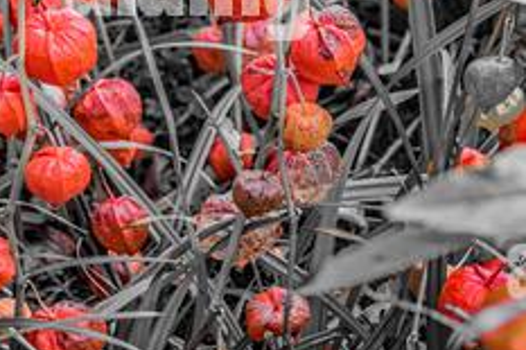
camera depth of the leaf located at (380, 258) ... 96.2 centimetres
